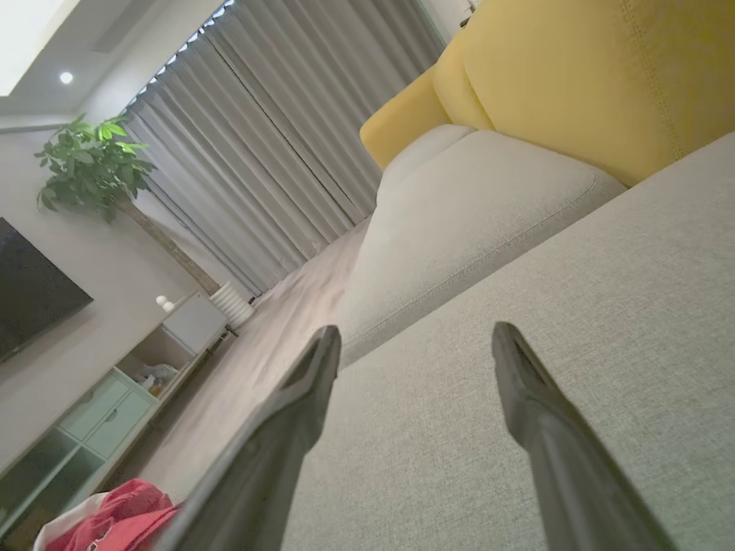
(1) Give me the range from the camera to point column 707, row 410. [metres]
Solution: 0.153 metres.
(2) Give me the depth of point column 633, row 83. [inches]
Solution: 18.0 inches.
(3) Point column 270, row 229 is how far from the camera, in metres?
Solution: 3.918 metres.
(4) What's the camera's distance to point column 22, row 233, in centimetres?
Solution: 262.5 centimetres.
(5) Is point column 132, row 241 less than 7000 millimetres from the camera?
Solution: Yes.
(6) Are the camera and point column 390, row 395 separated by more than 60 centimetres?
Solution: No.
